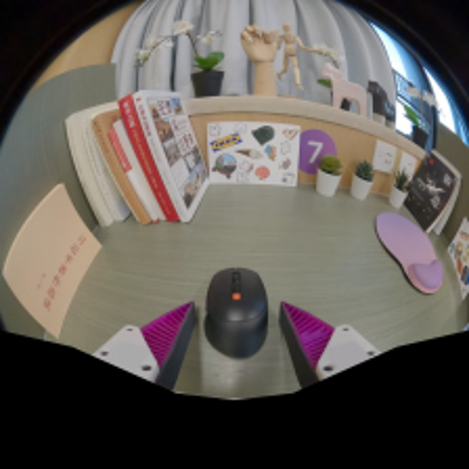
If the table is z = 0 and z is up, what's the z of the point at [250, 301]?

0.044 meters.

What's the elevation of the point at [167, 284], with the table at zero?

0.000 meters.

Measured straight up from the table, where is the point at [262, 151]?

0.082 meters.

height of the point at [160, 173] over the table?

0.103 meters.

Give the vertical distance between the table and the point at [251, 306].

0.045 meters.

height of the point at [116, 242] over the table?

0.000 meters.

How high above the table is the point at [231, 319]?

0.044 meters.

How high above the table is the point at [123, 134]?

0.179 meters.

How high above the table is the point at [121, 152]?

0.148 meters.

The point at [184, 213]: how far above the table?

0.023 meters.

